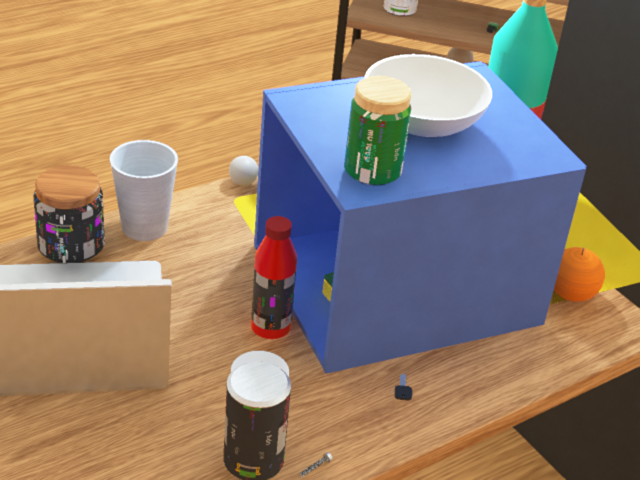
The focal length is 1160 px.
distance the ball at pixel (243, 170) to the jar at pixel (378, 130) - 0.45 m
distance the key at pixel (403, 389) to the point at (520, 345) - 0.18 m
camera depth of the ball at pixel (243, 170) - 1.64 m
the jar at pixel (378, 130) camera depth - 1.22 m
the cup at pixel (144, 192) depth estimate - 1.49 m
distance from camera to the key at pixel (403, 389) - 1.36 m
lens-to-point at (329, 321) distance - 1.34 m
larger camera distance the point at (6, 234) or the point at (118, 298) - The point at (6, 234)
